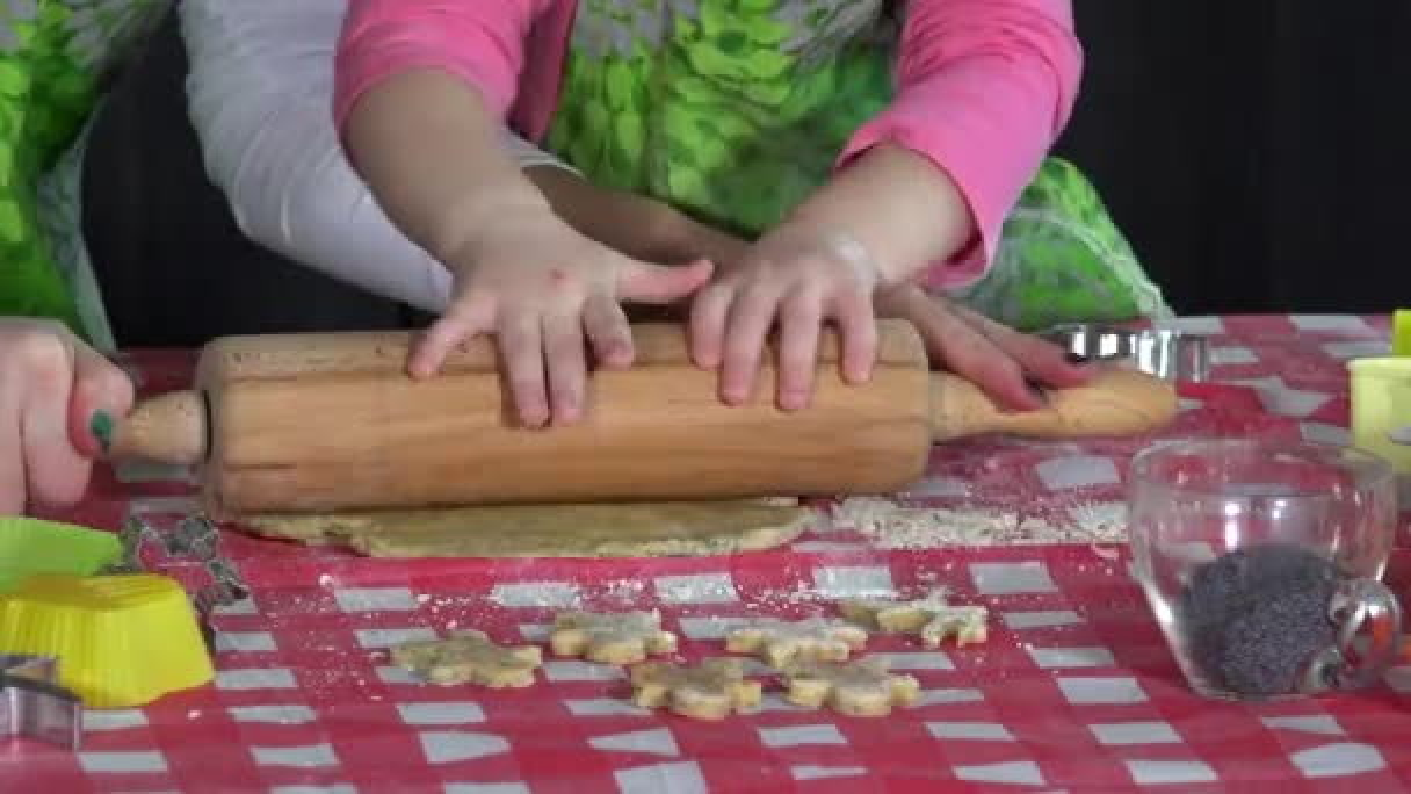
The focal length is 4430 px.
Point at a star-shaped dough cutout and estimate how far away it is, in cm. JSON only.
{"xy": [922, 618], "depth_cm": 162.1}
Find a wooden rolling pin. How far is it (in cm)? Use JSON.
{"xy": [611, 451], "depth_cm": 176.0}
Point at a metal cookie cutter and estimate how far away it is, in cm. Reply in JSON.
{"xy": [1138, 349], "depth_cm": 210.1}
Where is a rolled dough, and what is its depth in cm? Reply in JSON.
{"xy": [553, 528], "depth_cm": 174.1}
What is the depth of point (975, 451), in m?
1.894
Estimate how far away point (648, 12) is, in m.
2.211
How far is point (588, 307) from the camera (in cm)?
178.4
